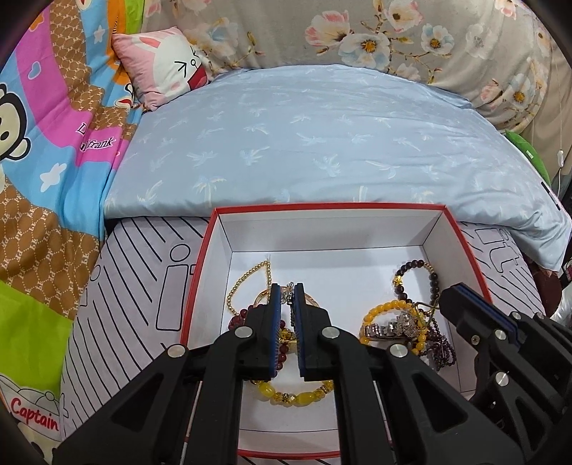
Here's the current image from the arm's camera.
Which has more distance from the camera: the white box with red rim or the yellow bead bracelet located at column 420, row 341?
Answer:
The white box with red rim
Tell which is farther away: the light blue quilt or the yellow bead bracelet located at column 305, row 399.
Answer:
The light blue quilt
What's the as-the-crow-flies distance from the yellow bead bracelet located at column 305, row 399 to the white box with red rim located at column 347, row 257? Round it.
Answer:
~6 inches
